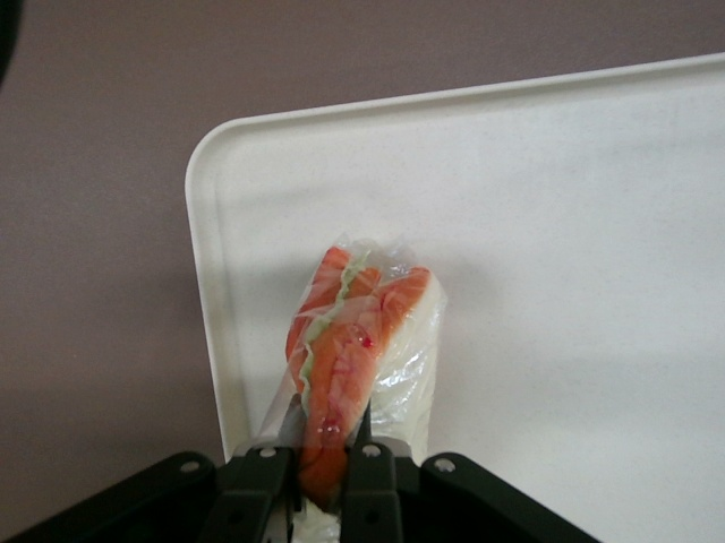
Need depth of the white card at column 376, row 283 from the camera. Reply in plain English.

This image doesn't seem to have a white card in it.

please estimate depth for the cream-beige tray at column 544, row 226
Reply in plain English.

20.9 cm, roughly.

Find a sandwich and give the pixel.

column 352, row 352

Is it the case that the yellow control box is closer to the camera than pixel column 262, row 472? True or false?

No yellow control box in view, so I can't say.

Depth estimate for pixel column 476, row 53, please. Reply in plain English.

Approximately 20.4 cm.

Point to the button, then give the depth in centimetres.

The camera can't see the button from here.

